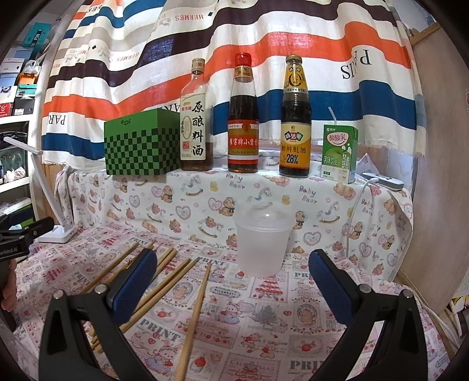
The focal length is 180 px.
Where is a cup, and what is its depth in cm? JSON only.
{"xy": [264, 228], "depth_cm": 23.1}
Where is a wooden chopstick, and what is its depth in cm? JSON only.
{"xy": [132, 248], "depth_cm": 31.8}
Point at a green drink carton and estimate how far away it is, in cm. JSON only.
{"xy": [341, 139], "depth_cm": 27.5}
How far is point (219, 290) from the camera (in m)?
0.232
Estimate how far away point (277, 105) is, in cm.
31.2
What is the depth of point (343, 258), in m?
0.282
